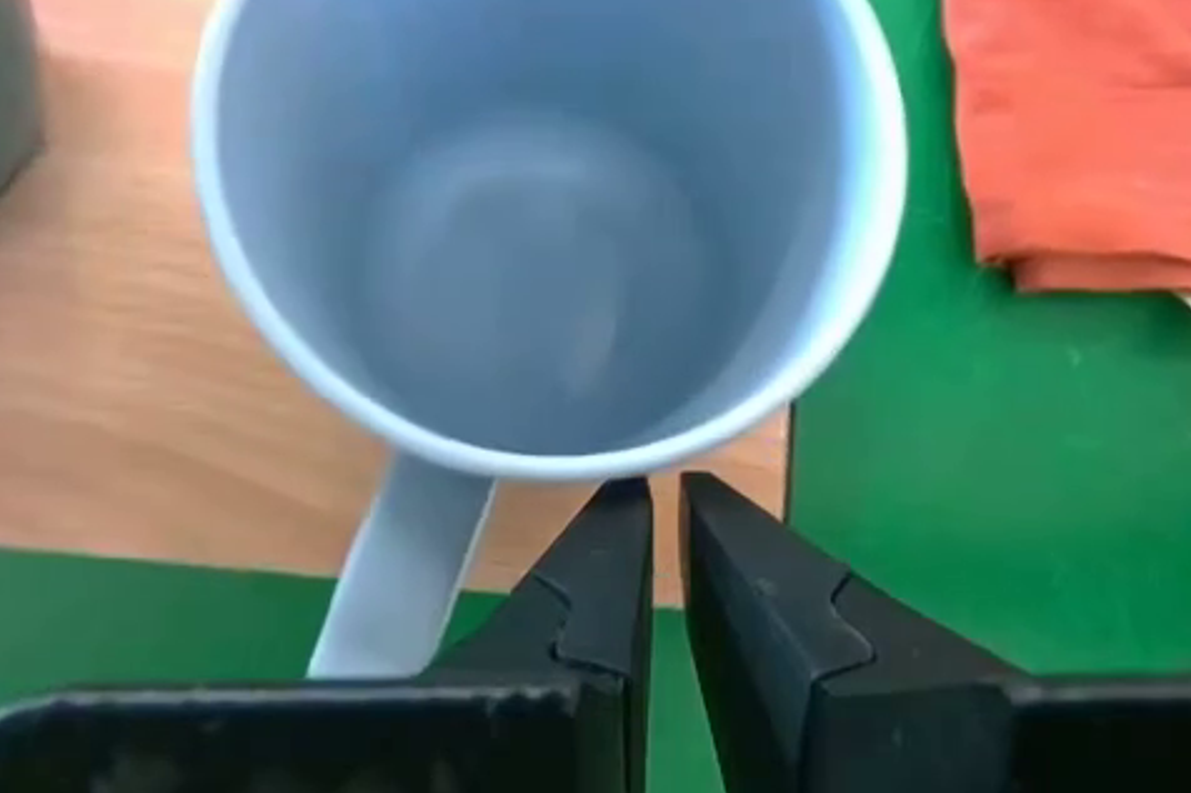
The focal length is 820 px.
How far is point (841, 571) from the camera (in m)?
0.08
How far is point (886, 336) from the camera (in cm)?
24.4
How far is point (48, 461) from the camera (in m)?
0.17
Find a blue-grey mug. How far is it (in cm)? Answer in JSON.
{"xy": [551, 116], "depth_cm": 14.8}
